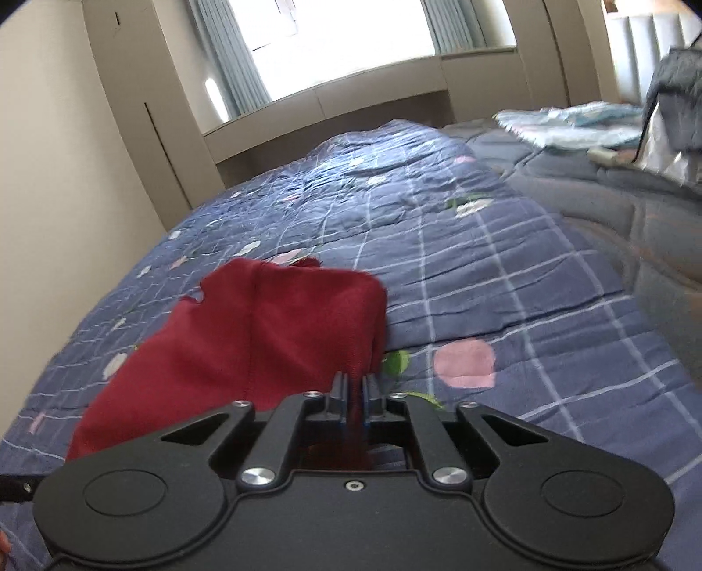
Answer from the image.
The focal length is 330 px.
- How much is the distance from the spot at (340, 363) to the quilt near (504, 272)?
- 165 mm
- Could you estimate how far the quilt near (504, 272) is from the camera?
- 252 mm
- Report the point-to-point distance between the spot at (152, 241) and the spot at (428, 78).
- 1883 mm
